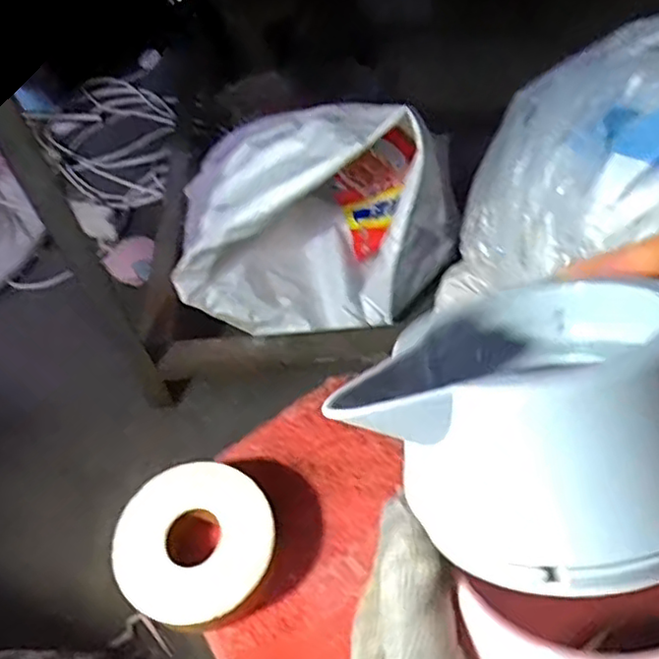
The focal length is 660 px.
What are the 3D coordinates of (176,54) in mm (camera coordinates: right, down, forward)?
(-361, -648, 1553)

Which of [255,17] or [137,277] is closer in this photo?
[137,277]

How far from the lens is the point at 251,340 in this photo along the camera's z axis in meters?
0.92

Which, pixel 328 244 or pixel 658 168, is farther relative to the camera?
pixel 328 244

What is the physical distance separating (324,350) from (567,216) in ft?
1.39

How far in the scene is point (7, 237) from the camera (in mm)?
1141

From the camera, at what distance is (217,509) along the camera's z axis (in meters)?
0.42

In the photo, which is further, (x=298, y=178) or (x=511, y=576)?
(x=298, y=178)

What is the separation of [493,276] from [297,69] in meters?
0.86

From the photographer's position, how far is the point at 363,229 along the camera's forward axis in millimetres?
1017

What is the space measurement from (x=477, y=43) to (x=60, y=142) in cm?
95.0

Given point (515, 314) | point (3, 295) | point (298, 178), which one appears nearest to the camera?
point (515, 314)

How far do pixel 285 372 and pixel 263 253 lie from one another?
0.19 m

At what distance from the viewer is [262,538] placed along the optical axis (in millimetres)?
413

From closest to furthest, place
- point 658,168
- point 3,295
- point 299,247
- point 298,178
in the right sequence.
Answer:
point 658,168, point 298,178, point 299,247, point 3,295

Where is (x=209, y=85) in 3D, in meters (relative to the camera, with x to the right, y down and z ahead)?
(-0.247, -0.501, 1.351)

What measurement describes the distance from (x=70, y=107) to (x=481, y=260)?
1.13 m

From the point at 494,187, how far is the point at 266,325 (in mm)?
441

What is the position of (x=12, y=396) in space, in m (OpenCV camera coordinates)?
(-0.558, 0.119, 1.159)

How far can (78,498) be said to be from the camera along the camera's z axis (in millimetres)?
898

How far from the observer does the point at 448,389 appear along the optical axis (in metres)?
0.16

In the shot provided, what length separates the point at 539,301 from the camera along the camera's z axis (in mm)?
221

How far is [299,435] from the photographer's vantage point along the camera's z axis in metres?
0.48
